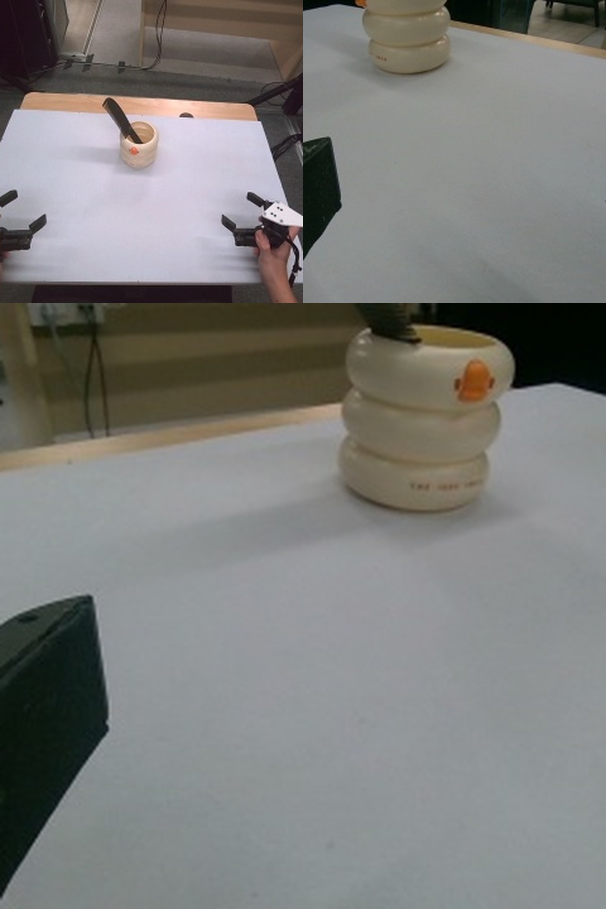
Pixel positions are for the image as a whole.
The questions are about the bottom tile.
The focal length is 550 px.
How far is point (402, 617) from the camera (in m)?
0.270
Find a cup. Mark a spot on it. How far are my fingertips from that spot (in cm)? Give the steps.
Where the fingertips would meet: at (363, 615), depth ≈ 11.2 cm
Cup: at (430, 418), depth ≈ 32.3 cm
Forward = object depth - fingertip depth = 32.3 - 11.2 = 21.1 cm
Right of the fingertips ≈ 5.8 cm
Down from the fingertips ≈ -11.3 cm
Straight-line distance = sqrt(forward^2 + right^2 + down^2) = sqrt(21.1^2 + 5.8^2 + (-11.3)^2) = 24.6 cm
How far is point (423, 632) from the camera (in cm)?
26.1
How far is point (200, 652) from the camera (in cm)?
24.1
